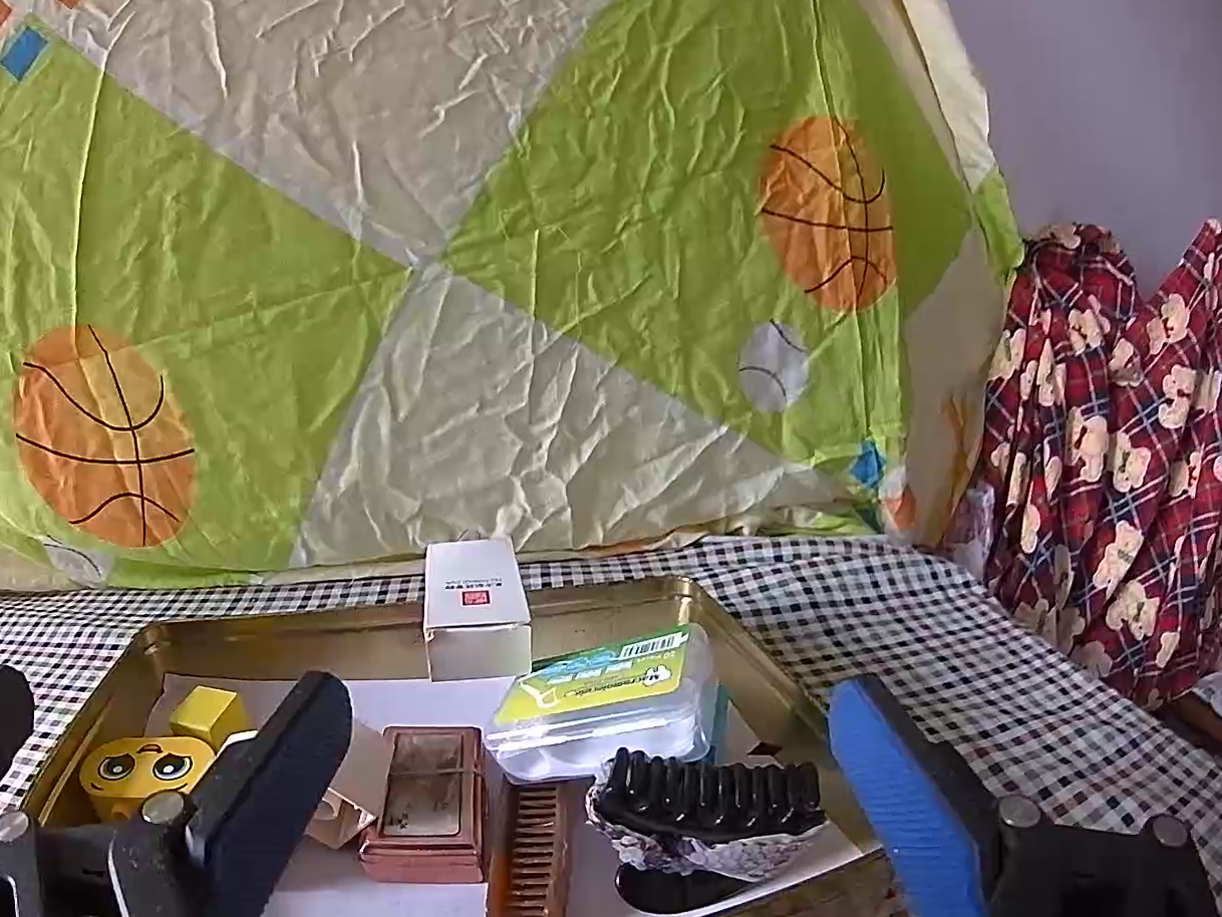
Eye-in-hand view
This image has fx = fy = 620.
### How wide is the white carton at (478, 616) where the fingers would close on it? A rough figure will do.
4 centimetres

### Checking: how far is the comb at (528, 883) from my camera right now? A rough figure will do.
17 centimetres

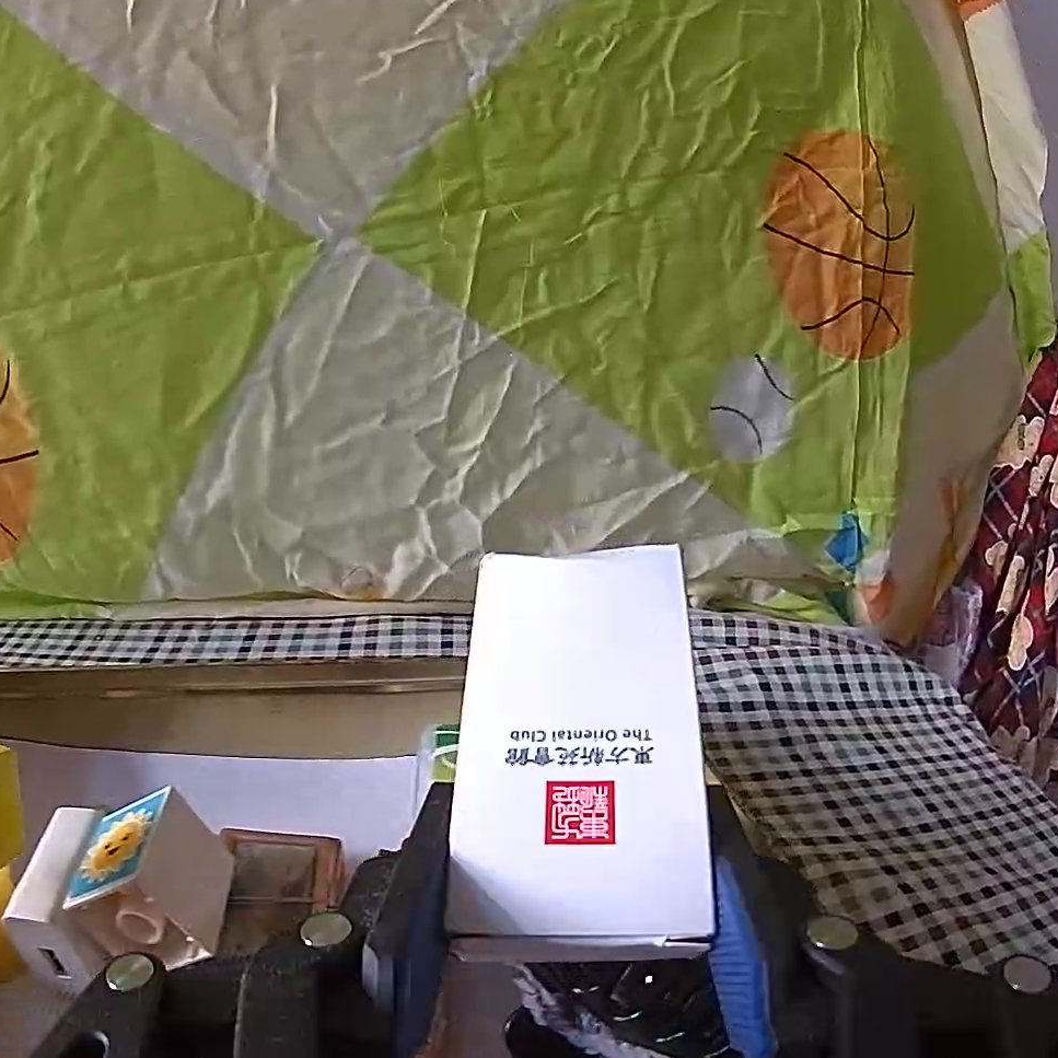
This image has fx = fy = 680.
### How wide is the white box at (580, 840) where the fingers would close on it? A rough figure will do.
4 centimetres

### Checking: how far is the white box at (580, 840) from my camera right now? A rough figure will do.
10 centimetres

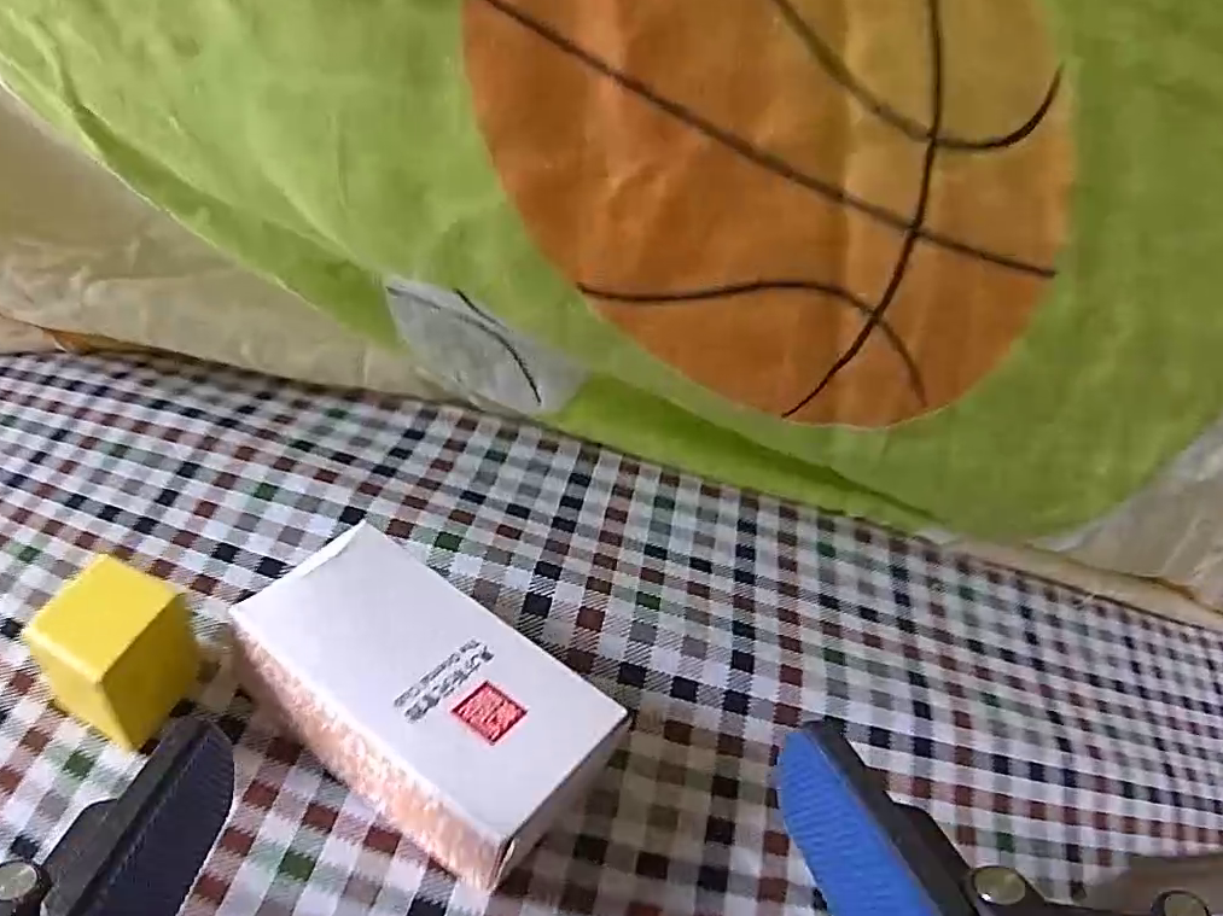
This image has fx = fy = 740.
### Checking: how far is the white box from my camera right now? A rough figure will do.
14 centimetres

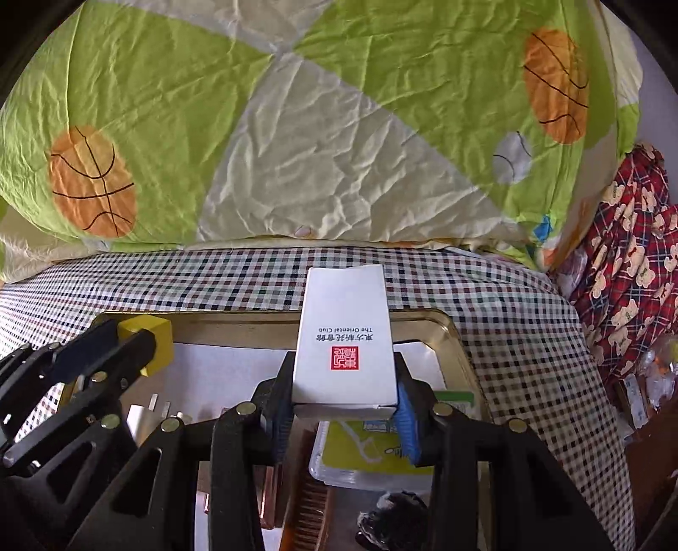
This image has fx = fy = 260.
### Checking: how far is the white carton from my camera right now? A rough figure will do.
10 centimetres

